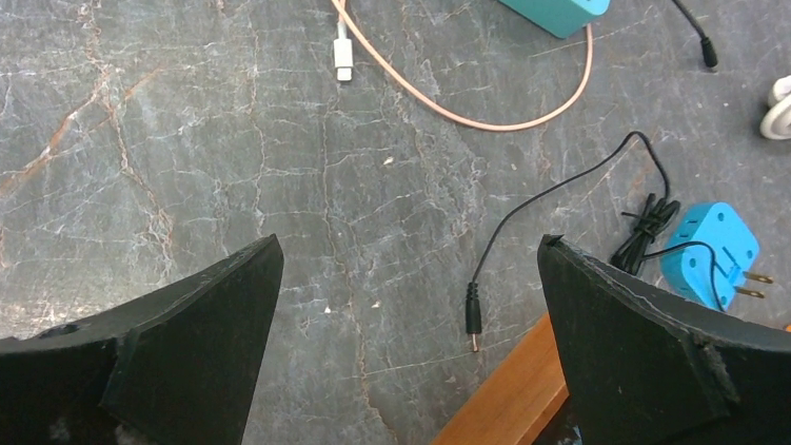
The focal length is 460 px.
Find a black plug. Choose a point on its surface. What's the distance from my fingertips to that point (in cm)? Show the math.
Where the fingertips would meet: at (408, 244), depth ≈ 15.0 cm
Black plug: at (473, 307), depth ≈ 24.0 cm
Forward = object depth - fingertip depth = 24.0 - 15.0 = 9.0 cm
Right of the fingertips ≈ 3.3 cm
Down from the fingertips ≈ 4.3 cm
Total distance = √(forward² + right² + down²) = √(9.0² + 3.3² + 4.3²) = 10.5 cm
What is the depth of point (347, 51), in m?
0.227
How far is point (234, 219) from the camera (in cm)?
20.7
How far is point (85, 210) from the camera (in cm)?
18.7
